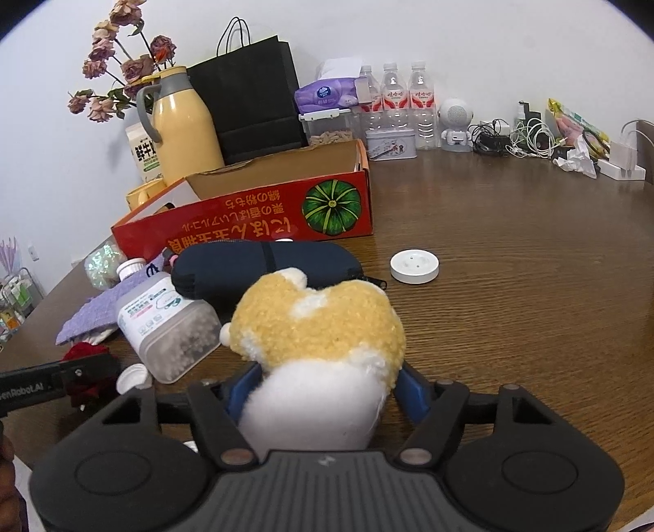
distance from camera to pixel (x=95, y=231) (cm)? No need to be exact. 95
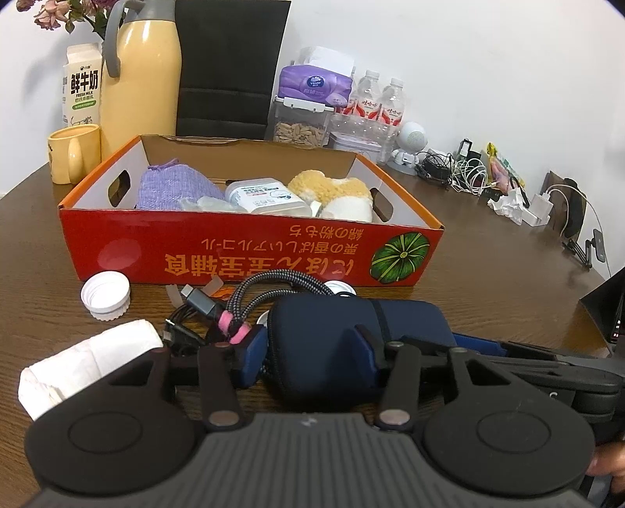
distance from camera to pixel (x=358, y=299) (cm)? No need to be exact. 19
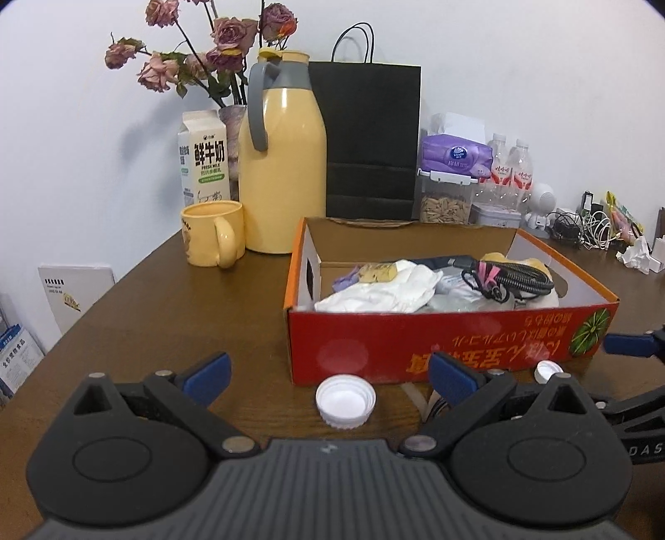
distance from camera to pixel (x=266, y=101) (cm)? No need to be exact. 38
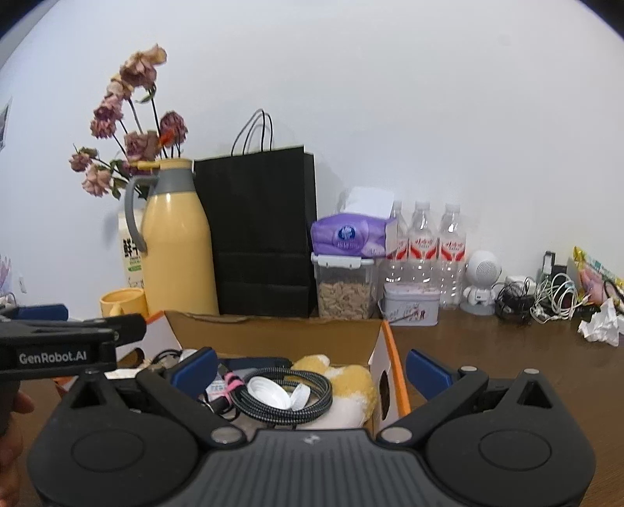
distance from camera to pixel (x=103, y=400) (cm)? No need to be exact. 6
